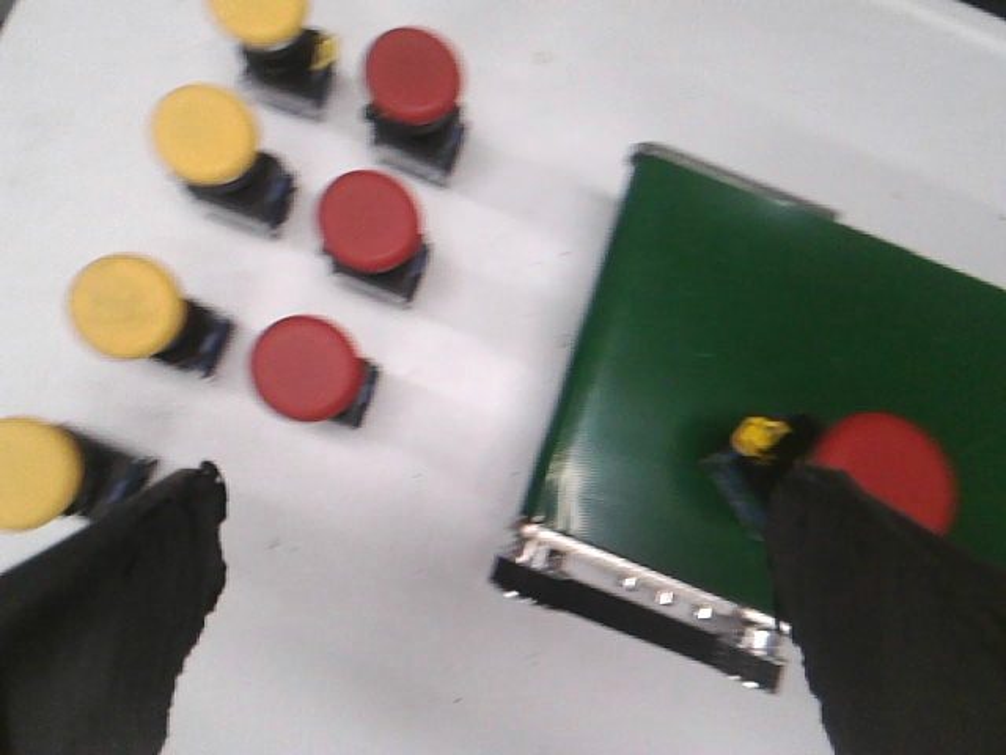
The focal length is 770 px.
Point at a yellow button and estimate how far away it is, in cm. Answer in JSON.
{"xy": [40, 455], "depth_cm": 25.4}
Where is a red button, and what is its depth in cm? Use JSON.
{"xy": [305, 362], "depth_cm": 26.6}
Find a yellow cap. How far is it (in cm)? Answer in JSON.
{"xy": [128, 305], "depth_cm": 26.5}
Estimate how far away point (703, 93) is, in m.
0.38
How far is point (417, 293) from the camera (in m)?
0.35
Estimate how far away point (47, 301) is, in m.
0.33
